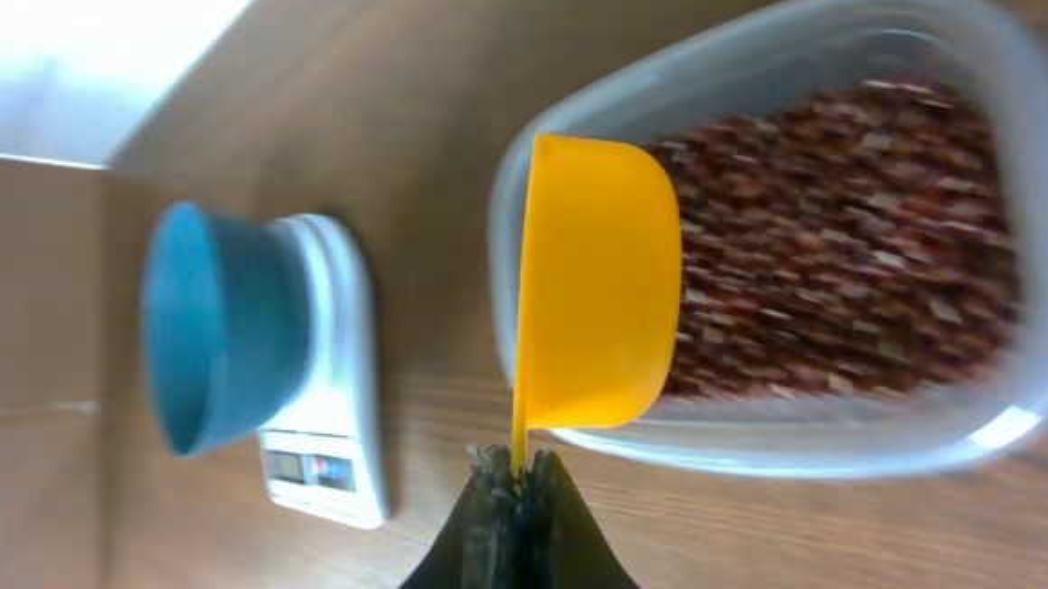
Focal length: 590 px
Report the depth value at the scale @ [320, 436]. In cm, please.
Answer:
Maybe 41.3 cm.
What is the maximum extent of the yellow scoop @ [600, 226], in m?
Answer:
0.056 m.
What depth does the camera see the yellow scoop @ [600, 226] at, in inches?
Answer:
About 4.2 in from the camera.
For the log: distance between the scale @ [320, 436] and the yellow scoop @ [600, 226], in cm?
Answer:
Around 36.9 cm, point to point.
